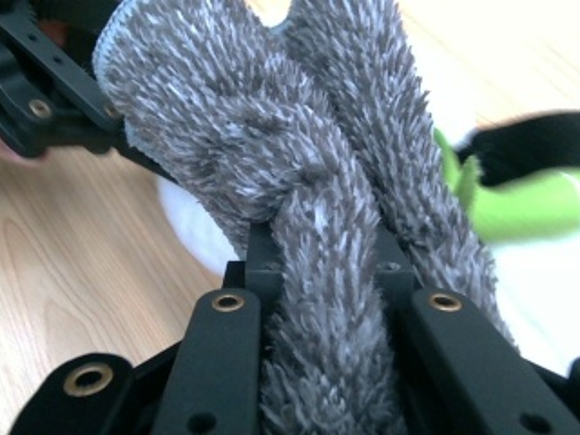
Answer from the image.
(1) If you measured straight from the spot at (432,397) to the spot at (118,200) with a ruler, what would you get?
A. 435 millimetres
B. 208 millimetres
Solution: B
(2) I need to know which is nearer the camera, the spot at (37,62) or the spot at (249,223).
A. the spot at (37,62)
B. the spot at (249,223)
Solution: B
(3) What distance separates the spot at (396,397) from the camera?
A. 135 millimetres
B. 260 millimetres
C. 70 millimetres
Solution: C
(4) Estimate the distance that separates the spot at (37,62) and the spot at (396,397).
A. 140 millimetres
B. 38 millimetres
C. 20 millimetres
D. 73 millimetres
Solution: A
(5) What's the range from the camera to the spot at (158,104)?
A. 90 millimetres
B. 165 millimetres
Solution: A
(6) Give me the range from the camera to the spot at (243,229).
A. 97 millimetres
B. 207 millimetres
Solution: A
(7) Let me know the depth of the spot at (432,397).
A. 45 millimetres
B. 65 millimetres
Solution: B
(8) I'd like to know the distance between the spot at (249,223) and the spot at (158,104).
A. 35 millimetres
B. 23 millimetres
Solution: A
